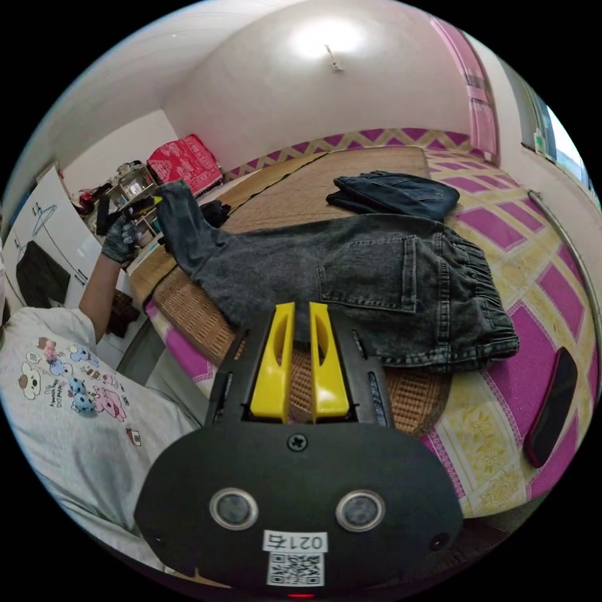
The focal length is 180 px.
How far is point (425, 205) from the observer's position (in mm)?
272

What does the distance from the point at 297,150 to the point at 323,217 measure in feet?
5.357

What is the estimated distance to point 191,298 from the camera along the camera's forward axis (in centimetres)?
39.6

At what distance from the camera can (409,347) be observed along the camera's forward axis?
0.538 ft

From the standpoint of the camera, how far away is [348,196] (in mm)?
412

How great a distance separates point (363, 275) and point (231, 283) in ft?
0.870

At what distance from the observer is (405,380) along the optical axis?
0.520ft

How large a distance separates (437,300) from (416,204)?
0.240m

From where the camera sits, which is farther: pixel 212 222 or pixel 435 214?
pixel 212 222

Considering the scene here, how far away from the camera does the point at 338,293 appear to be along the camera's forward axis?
0.774ft

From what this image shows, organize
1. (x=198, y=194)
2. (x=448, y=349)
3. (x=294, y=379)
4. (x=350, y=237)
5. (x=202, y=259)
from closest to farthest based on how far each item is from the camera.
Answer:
(x=448, y=349) → (x=294, y=379) → (x=350, y=237) → (x=202, y=259) → (x=198, y=194)

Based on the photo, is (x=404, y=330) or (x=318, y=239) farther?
(x=318, y=239)

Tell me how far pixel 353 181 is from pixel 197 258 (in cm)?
49.9

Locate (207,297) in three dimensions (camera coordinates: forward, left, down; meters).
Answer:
(0.370, 0.210, -0.022)

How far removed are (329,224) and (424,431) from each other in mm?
370

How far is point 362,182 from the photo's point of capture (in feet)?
1.245

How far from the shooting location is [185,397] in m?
0.358

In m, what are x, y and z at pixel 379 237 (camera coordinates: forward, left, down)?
(0.269, -0.133, -0.116)

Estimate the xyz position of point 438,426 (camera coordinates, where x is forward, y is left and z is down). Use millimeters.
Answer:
(120, -136, 118)

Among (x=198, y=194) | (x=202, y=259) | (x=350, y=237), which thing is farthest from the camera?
(x=198, y=194)

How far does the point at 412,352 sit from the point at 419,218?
22.9cm

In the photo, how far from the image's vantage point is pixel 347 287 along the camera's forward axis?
0.773ft

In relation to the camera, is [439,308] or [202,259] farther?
[202,259]
